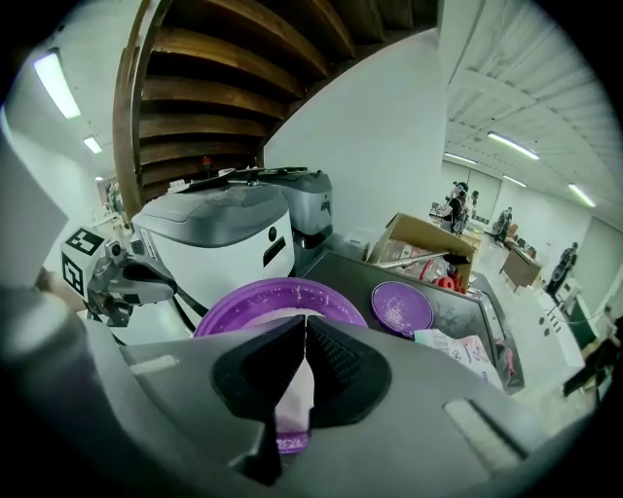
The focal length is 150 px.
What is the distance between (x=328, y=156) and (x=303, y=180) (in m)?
0.539

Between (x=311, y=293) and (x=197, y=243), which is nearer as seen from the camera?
(x=311, y=293)

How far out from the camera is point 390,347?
5.4cm

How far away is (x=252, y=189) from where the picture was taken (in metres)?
0.406

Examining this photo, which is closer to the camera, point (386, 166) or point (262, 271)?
point (262, 271)

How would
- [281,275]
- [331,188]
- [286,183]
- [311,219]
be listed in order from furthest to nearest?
[331,188] > [311,219] > [286,183] > [281,275]

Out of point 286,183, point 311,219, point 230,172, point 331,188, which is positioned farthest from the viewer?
point 331,188

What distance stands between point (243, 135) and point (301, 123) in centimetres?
56.0

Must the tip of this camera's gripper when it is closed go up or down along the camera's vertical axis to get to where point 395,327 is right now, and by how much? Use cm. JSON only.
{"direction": "down", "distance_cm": 12.5}

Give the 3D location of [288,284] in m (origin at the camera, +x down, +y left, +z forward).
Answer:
(0.050, 0.025, 0.180)

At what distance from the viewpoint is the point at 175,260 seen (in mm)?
323

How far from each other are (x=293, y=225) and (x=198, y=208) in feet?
2.350

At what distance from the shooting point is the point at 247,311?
16.8 cm

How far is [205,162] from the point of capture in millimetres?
1044

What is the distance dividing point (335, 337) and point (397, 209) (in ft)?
4.555

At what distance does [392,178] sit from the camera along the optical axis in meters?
1.068

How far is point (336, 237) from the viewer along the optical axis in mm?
1342

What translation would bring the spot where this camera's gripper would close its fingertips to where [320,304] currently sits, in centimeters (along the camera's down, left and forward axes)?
(2.4, -2.2, 7.3)

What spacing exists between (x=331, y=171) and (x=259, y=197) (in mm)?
1046

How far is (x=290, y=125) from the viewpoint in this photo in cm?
120.9

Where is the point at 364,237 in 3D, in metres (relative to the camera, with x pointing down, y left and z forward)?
(-0.053, -0.410, 1.046)

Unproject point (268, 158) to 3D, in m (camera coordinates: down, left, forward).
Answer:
(-1.000, 0.468, 1.520)

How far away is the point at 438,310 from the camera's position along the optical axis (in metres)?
0.301

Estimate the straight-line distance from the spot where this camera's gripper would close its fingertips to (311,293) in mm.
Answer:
74

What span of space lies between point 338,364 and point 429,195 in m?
1.446

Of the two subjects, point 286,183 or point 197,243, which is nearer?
point 197,243

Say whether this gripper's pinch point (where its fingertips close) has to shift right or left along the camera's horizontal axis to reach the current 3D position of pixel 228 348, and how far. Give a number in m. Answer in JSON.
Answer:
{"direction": "left", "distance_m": 0.027}
